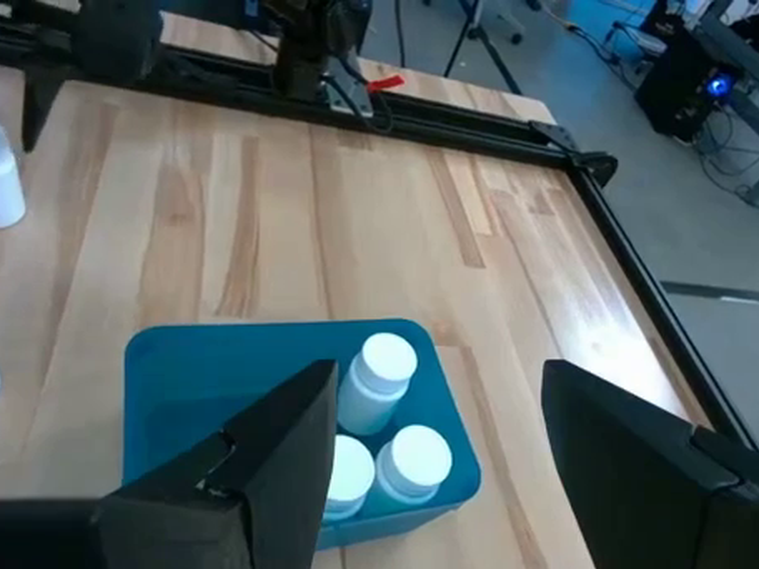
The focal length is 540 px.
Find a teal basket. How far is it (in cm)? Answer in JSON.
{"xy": [202, 368], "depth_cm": 33.5}
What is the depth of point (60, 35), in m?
0.31
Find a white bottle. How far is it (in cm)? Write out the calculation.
Location: (373, 390)
Edges: (349, 371), (401, 397)
Span in the image = sqrt((401 - 349)**2 + (397 - 371)**2) = 58 px
Real span ~ 3.7 cm
Distance = focal length * real span / span in the image = 540 * 3.7 / 58 = 34.4 cm
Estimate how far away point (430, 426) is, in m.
0.34
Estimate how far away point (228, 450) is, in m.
0.07
